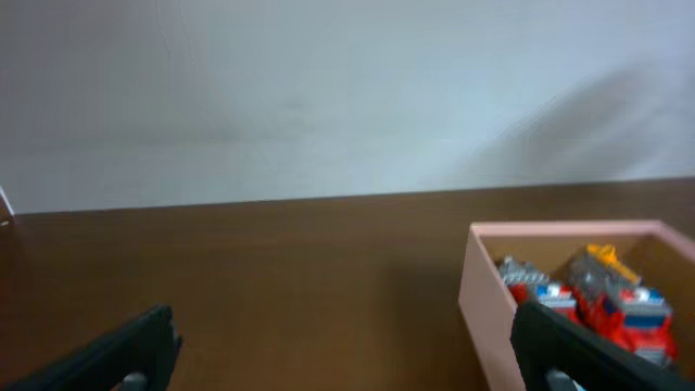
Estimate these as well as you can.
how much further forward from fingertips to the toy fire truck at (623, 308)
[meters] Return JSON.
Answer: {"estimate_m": 0.152}
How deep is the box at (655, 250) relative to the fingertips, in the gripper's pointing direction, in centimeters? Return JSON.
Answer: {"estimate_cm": 21.5}
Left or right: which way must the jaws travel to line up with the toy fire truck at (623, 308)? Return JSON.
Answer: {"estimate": "right"}
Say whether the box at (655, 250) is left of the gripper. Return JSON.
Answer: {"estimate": false}
